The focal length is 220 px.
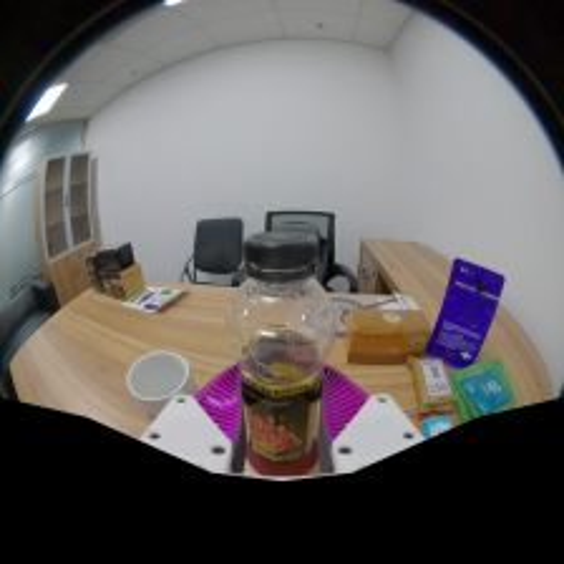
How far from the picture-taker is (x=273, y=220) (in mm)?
1322

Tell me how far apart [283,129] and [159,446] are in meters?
1.70

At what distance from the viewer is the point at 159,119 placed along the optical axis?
129.3cm

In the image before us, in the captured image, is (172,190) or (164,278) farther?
(164,278)

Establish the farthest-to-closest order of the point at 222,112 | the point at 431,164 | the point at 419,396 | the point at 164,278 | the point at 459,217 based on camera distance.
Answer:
the point at 164,278, the point at 222,112, the point at 431,164, the point at 459,217, the point at 419,396

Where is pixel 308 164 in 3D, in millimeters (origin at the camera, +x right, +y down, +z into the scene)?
(176, -815, 1391)

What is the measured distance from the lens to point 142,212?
1644 millimetres

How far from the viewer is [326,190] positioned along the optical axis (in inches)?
56.92

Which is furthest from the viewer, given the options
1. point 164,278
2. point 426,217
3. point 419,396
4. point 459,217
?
point 164,278

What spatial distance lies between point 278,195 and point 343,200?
47.1cm

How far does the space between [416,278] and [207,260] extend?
131.2cm

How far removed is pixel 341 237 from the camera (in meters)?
1.56

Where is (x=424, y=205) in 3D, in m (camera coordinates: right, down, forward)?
(0.945, -0.507, 1.188)

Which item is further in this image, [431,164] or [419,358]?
[431,164]

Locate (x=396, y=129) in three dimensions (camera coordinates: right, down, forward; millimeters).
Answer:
(849, -1133, 1177)

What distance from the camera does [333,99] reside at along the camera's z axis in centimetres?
115.7

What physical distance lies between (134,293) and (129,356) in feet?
1.03

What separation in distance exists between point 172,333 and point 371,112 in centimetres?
178.6

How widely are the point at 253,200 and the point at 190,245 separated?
0.66 m

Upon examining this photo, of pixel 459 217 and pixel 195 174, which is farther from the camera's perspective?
pixel 195 174

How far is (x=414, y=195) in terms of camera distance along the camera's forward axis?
4.305 feet

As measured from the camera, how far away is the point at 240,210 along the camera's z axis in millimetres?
1569

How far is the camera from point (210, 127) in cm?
132.8
